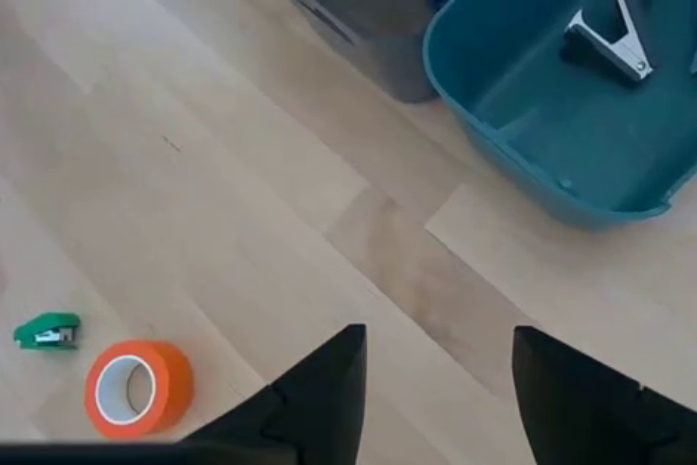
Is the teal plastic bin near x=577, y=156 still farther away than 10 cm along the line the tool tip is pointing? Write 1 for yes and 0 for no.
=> 1
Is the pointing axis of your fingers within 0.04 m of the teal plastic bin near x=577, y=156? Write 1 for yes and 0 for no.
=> 0
